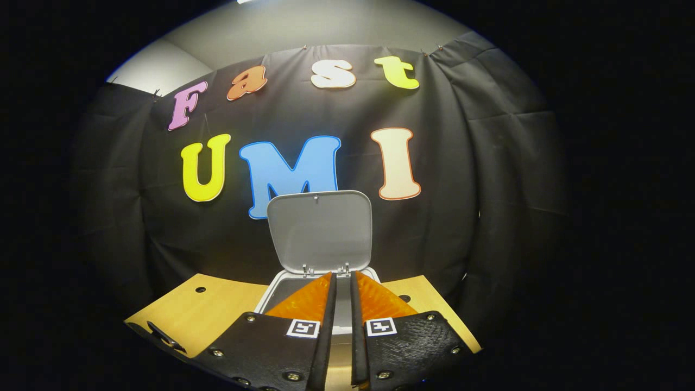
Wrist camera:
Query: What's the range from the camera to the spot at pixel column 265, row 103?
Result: 53.8 cm
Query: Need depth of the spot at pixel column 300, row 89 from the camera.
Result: 54.5 cm
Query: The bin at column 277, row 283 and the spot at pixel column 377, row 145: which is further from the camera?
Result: The spot at pixel column 377, row 145
